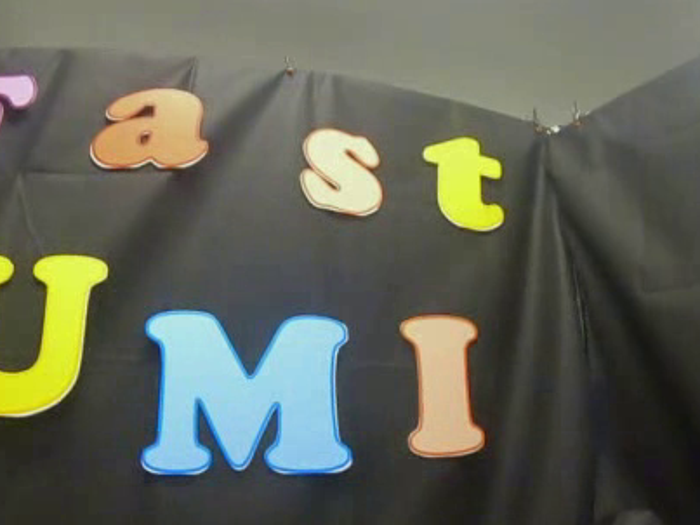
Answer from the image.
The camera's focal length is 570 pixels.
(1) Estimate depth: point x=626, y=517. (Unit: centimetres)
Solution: About 84.4 centimetres.
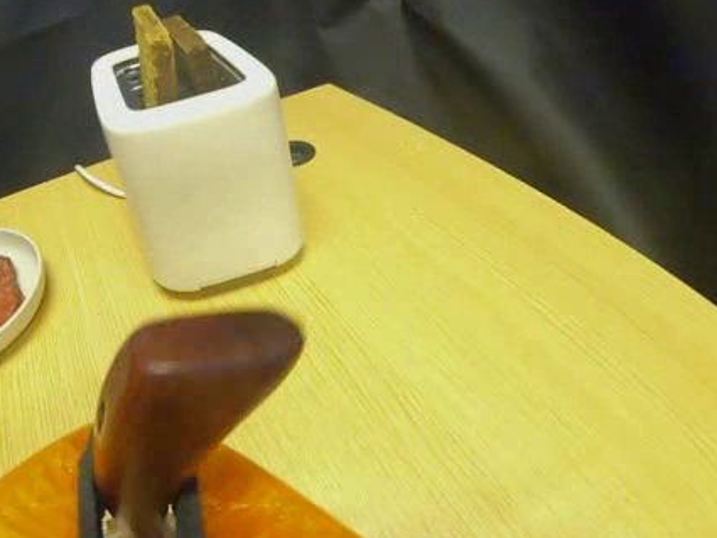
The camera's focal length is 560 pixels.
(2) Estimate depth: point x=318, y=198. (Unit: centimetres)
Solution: About 48.9 centimetres.
